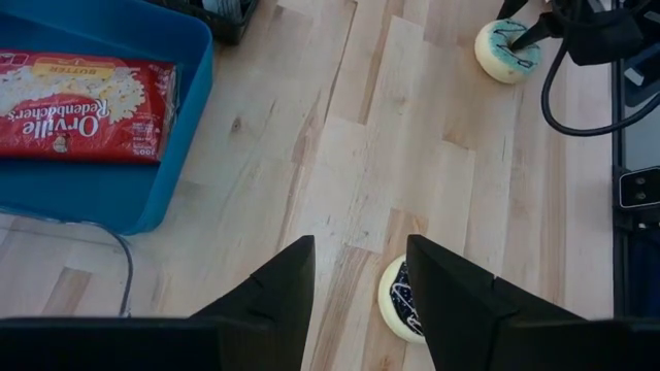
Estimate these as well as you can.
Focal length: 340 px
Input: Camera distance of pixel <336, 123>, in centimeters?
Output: 35.3 cm.
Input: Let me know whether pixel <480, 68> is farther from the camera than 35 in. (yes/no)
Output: No.
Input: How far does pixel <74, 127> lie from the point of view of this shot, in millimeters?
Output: Approximately 274 mm.
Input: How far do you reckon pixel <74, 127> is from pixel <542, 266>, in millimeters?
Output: Close to 470 mm.
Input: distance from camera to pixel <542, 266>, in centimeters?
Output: Somewhere near 35.9 cm.
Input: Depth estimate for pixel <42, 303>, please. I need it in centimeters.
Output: The camera is 26.3 cm from pixel <42, 303>.
